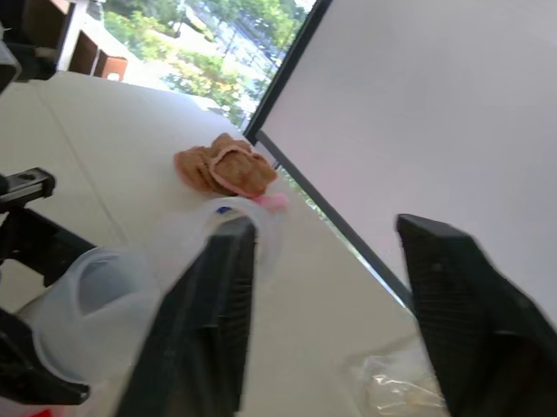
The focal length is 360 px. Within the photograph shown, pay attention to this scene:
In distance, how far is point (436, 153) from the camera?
65.8 centimetres

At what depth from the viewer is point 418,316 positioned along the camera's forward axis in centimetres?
8.8

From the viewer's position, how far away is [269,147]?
93.4 cm

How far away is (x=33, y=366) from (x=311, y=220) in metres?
0.588

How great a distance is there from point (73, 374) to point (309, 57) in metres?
0.847

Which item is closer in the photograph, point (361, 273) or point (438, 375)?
point (438, 375)

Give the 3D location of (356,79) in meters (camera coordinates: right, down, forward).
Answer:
(0.168, -0.277, 0.771)

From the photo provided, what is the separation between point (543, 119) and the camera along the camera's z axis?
0.549 m

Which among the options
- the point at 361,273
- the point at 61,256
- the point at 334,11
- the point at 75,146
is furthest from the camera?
the point at 334,11

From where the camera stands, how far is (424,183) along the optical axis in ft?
2.254

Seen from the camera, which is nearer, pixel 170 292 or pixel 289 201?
pixel 170 292

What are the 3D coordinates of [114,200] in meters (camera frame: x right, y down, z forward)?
(-0.202, -0.010, 0.437)

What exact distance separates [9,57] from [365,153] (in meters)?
0.699

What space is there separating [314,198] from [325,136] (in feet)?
0.480

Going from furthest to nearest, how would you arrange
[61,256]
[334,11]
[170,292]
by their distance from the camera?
[334,11]
[61,256]
[170,292]

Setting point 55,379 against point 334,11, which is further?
point 334,11

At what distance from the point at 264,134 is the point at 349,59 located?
0.924ft

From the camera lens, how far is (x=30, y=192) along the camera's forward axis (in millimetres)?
178

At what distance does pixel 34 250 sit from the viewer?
0.183 meters

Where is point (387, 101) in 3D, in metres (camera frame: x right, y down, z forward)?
(0.218, -0.215, 0.722)

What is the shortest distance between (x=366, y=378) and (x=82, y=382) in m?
0.342

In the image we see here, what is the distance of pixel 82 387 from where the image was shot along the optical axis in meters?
0.139

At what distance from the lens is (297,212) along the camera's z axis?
696 millimetres
